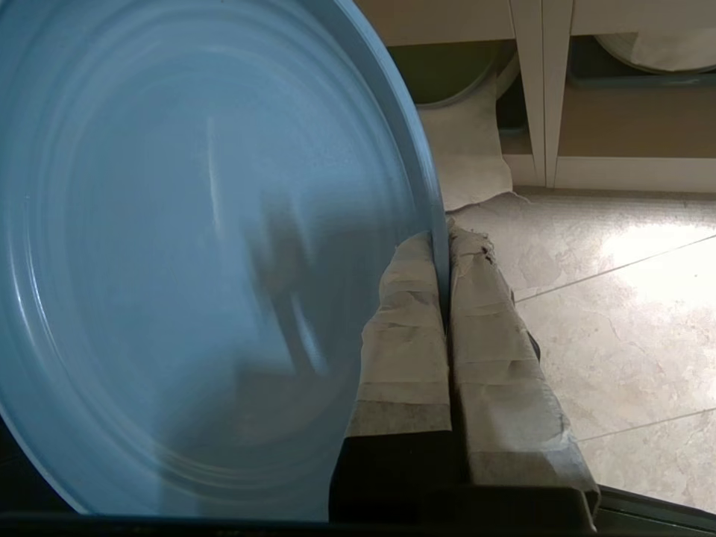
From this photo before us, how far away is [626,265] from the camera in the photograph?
937 millimetres

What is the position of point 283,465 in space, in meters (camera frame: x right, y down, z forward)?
(-0.026, 0.070, 0.172)

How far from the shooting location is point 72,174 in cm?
18.0

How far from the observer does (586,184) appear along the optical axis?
86.4cm

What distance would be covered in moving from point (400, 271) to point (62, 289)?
5.76 inches

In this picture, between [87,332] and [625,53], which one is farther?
[625,53]

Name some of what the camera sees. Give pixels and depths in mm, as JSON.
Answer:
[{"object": "plate", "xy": [183, 254], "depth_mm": 179}, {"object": "tiled floor", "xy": [668, 313], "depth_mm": 911}]

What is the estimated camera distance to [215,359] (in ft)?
0.60

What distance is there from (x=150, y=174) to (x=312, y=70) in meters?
0.07

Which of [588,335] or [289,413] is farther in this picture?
[588,335]

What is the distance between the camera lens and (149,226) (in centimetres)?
18.0

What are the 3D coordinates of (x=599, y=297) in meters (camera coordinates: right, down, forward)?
(0.510, 0.063, 0.964)

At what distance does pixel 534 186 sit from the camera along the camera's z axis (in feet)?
3.28

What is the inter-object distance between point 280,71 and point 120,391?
136mm

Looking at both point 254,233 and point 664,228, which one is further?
point 664,228

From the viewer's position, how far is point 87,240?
18.7cm

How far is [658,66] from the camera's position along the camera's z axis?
51.5cm

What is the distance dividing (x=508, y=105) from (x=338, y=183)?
502mm
